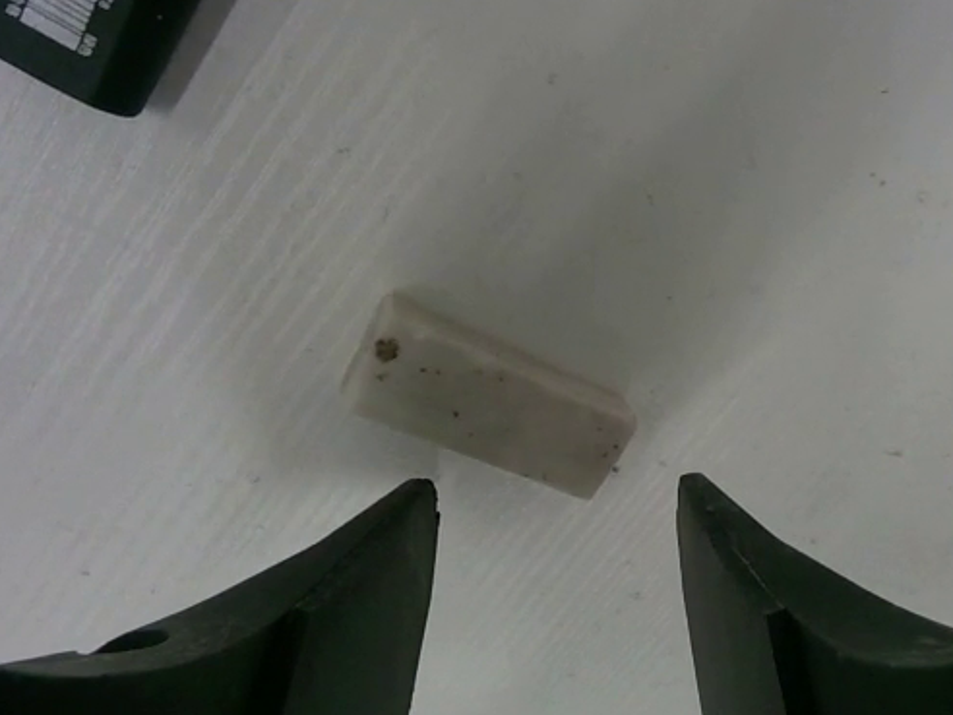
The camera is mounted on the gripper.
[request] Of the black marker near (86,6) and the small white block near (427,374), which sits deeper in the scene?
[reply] the small white block
